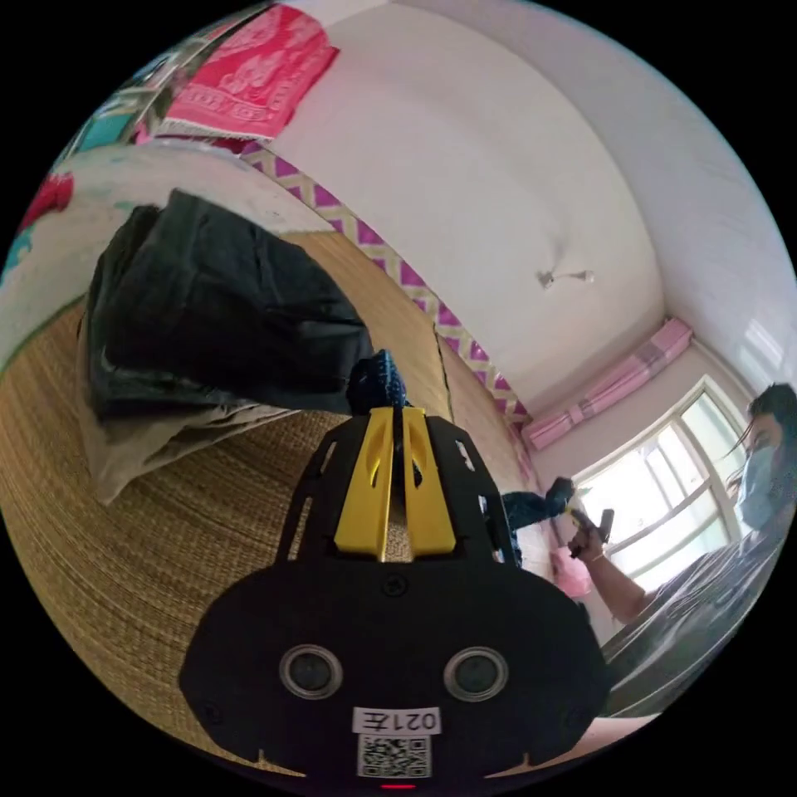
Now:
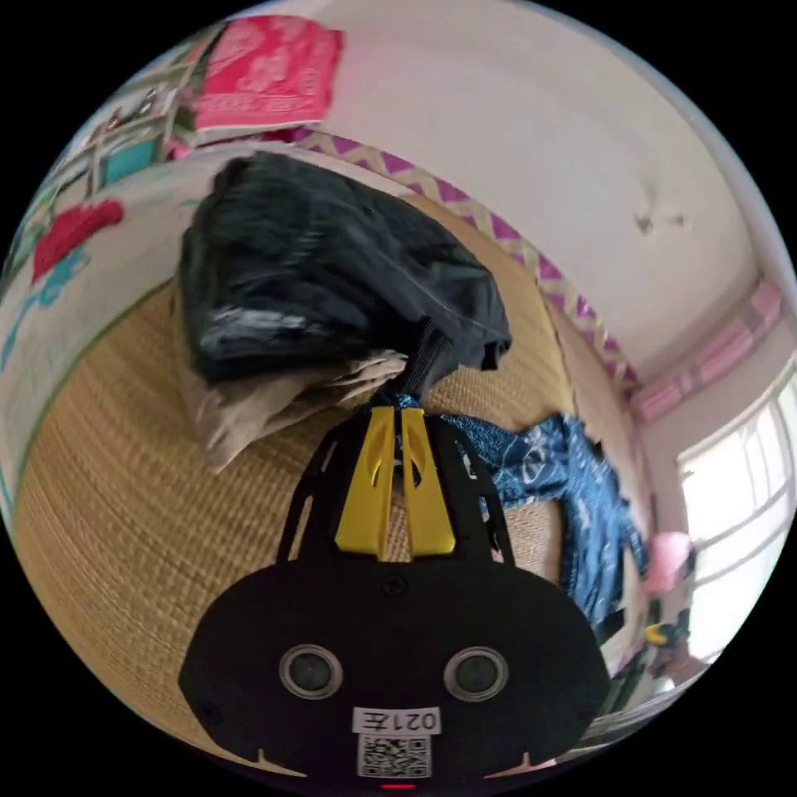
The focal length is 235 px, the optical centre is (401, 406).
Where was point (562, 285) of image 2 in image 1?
[458, 330]
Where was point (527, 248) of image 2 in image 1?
[429, 296]
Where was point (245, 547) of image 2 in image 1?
[134, 575]
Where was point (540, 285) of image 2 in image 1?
[437, 329]
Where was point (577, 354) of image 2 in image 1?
[466, 394]
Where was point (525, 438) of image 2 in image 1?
hidden
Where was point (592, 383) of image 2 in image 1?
[479, 421]
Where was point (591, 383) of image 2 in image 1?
[478, 421]
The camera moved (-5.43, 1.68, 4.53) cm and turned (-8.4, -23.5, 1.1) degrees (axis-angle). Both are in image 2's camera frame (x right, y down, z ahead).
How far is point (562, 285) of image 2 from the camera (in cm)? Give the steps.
In image 1: (458, 330)
Lens distortion: too large to triangulate
Estimated depth ~ 140.0 cm
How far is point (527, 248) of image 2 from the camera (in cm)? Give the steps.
In image 1: (429, 296)
Lens distortion: too large to triangulate
Estimated depth ~ 131.0 cm
